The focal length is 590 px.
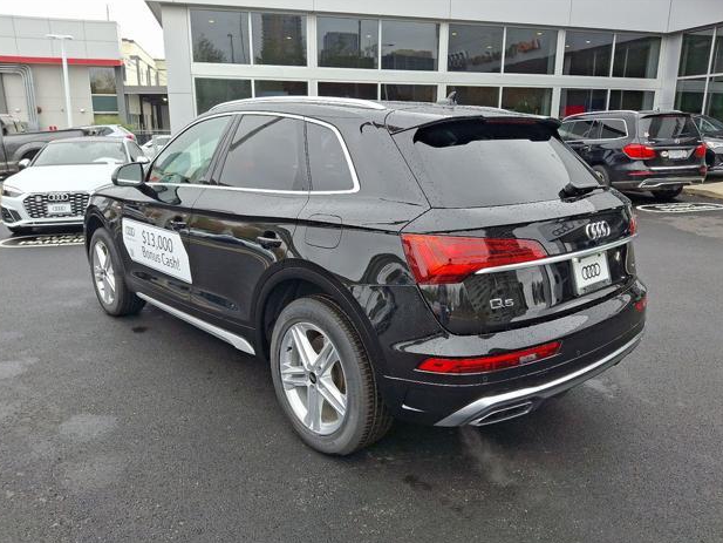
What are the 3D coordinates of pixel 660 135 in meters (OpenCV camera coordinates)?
(5.40, -2.46, 10.66)

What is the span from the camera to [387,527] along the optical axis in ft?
8.19

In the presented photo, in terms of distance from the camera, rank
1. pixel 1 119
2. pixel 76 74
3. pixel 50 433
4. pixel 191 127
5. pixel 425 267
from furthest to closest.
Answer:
pixel 76 74
pixel 1 119
pixel 191 127
pixel 50 433
pixel 425 267

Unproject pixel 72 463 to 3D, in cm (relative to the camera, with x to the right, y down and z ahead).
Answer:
(-146, 97, 295)

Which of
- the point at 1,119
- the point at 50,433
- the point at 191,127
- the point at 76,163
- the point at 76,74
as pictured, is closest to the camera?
the point at 50,433

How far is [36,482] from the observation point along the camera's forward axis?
2790 mm

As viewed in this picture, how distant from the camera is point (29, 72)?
1367 inches

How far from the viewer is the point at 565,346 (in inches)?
103

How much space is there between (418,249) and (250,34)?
17008mm

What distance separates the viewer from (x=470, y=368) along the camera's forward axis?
2407 mm

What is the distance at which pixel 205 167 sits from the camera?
3.77 metres

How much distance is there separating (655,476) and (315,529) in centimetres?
165

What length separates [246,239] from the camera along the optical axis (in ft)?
10.6

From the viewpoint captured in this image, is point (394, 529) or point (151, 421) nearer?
point (394, 529)

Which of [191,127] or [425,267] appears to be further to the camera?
[191,127]

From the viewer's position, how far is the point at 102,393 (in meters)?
3.73

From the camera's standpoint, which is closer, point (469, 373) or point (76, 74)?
point (469, 373)

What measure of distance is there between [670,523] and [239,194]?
2666mm

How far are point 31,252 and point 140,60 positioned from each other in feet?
135

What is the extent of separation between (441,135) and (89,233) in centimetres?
381

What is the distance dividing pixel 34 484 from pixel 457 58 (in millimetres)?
19034

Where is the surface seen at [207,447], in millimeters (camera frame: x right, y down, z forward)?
(-814, 932, 3107)

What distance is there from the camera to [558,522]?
252 cm
